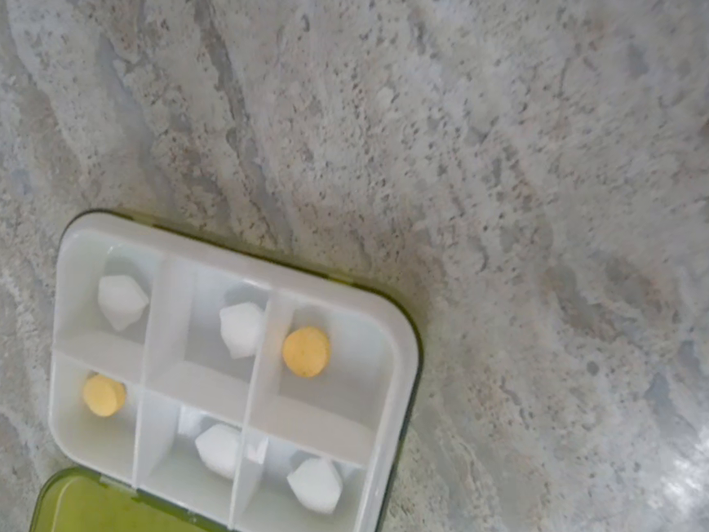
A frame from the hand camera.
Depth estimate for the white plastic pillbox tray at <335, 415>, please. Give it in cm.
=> About 14.5 cm from the camera.
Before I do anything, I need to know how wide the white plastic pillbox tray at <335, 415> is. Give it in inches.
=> 2.7 in
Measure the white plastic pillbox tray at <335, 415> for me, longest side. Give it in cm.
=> Estimated 9.8 cm.
